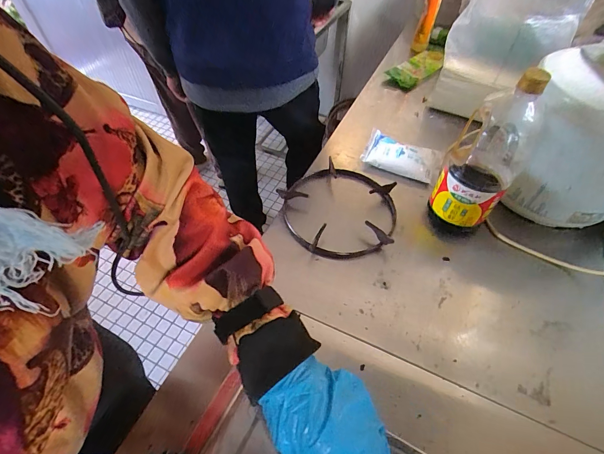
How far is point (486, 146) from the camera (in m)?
0.508
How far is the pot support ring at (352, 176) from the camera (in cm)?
65.8
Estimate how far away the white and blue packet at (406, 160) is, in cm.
75.5
